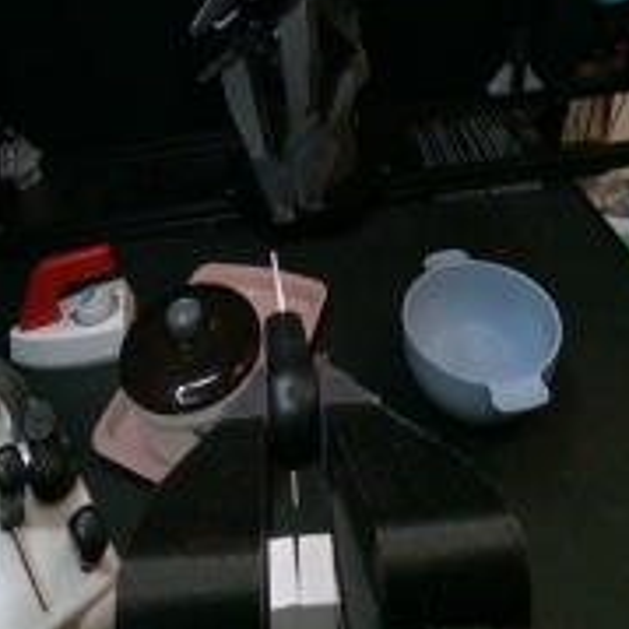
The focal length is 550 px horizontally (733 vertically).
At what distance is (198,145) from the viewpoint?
718 mm

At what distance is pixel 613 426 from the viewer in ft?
1.305

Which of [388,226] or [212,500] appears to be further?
[388,226]

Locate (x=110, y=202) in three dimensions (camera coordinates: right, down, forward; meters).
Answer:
(-0.251, -0.104, 0.654)

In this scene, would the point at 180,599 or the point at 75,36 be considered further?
the point at 75,36

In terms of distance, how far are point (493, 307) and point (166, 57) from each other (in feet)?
1.542

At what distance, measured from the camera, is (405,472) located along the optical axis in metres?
0.089

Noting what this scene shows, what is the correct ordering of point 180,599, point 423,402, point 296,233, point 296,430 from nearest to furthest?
point 180,599 < point 296,430 < point 423,402 < point 296,233

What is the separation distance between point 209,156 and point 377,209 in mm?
246

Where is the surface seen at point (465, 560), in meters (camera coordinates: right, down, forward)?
(0.020, 0.024, 0.074)

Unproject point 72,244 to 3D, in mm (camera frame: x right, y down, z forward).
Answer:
(-274, -60, 596)

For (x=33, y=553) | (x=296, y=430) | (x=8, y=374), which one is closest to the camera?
(x=296, y=430)

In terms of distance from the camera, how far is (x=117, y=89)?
69.2 centimetres

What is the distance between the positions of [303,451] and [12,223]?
642 mm

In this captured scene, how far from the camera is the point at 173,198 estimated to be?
2.115 ft

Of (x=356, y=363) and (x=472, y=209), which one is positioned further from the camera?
(x=472, y=209)

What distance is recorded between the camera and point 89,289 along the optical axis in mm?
493

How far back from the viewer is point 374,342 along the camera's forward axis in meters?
0.467

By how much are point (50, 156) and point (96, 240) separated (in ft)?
0.651

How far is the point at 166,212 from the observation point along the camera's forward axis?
0.604 meters

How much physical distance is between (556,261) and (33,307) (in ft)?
1.580

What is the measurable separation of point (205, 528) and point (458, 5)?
0.702 m

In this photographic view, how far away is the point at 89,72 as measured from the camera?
0.679 meters
